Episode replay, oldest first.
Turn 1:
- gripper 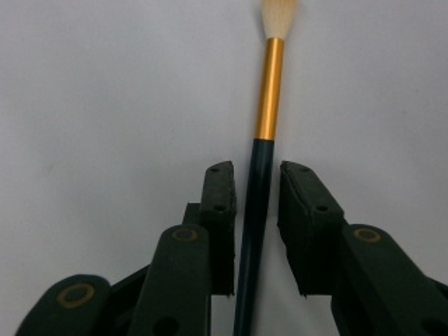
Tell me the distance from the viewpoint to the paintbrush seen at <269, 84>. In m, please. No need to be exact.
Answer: 0.11 m
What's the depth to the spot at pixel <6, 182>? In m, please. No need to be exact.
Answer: 0.11 m
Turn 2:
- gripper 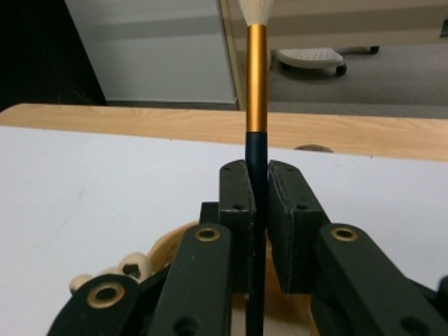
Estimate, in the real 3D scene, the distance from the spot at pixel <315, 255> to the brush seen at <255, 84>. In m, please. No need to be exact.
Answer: 0.06 m
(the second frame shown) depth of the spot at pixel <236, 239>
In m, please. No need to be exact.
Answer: 0.08 m
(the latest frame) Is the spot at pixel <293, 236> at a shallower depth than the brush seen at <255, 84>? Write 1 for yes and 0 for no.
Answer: 1
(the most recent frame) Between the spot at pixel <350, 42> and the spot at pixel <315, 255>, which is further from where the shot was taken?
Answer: the spot at pixel <350, 42>
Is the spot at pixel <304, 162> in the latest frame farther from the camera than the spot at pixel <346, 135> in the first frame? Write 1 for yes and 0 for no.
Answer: 1
